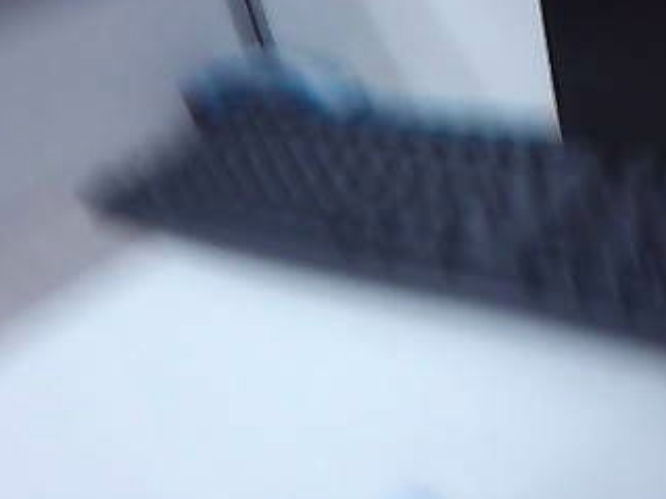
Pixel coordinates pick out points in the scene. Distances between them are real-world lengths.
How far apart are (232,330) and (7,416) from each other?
0.102 m

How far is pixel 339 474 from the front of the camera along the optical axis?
1.147ft

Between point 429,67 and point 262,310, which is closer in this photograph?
point 262,310

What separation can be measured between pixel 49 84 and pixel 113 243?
0.176 metres

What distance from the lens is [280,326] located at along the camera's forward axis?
0.437 meters

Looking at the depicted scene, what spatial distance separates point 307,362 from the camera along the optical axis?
41.1 cm

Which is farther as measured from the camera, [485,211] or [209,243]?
[209,243]

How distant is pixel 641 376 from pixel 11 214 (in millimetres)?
483

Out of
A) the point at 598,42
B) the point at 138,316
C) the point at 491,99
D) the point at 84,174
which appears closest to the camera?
the point at 598,42

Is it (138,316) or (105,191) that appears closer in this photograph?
(138,316)

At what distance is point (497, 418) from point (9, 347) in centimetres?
25.8

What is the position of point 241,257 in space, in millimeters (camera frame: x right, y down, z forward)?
(-46, 4, 488)

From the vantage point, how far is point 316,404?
386 mm

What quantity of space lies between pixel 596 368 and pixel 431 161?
160 mm

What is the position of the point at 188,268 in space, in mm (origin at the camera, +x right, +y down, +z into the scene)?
(-74, 10, 506)

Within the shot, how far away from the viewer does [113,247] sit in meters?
0.567

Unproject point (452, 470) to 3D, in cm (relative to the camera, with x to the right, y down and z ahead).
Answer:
(4.2, 7.8, 33.5)

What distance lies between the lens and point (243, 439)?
381 mm

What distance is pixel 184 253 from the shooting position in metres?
0.521

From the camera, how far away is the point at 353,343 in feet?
1.350

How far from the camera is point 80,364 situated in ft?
1.501

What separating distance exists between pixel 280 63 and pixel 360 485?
1.703 ft

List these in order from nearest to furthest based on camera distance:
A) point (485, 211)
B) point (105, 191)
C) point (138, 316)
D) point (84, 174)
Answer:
point (485, 211) → point (138, 316) → point (105, 191) → point (84, 174)
